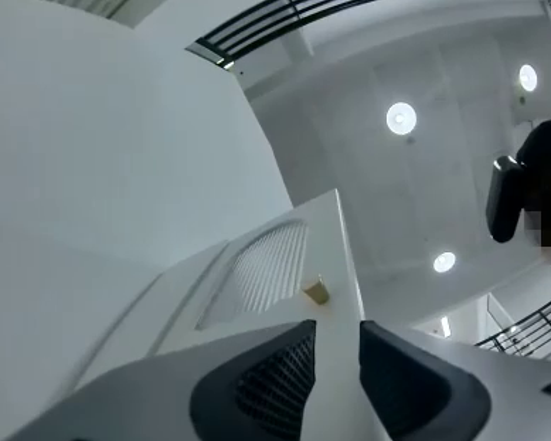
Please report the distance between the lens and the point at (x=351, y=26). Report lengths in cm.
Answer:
It's roughly 230.7 centimeters from the lens.
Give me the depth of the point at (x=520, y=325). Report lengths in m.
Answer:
I'd estimate 2.489 meters.
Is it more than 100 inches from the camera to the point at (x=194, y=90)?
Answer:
No.
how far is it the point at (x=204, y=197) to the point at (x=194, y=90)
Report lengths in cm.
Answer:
71.9 centimeters
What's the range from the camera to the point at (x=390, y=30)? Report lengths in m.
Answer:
The point at (x=390, y=30) sits about 2.220 meters away.
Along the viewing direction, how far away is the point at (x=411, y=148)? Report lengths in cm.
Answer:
It's 353.5 centimeters away.
